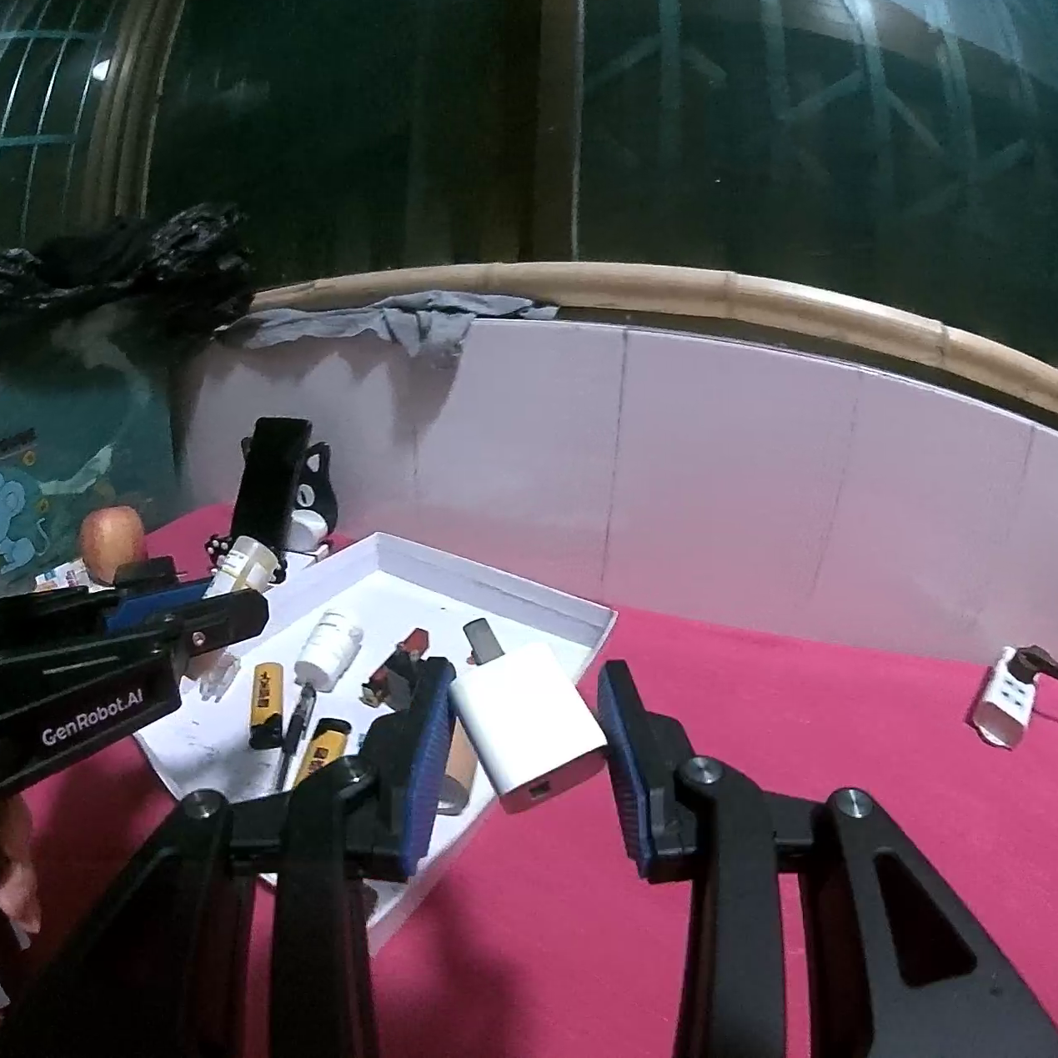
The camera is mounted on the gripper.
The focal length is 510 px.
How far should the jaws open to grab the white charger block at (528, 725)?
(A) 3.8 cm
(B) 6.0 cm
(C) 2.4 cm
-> C
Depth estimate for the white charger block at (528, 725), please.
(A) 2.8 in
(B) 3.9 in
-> B
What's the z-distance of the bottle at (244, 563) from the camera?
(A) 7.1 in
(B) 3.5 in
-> A
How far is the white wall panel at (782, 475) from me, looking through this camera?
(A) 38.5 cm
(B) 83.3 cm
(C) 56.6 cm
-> A
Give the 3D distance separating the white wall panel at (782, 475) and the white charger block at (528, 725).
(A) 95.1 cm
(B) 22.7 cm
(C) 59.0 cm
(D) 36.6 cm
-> D
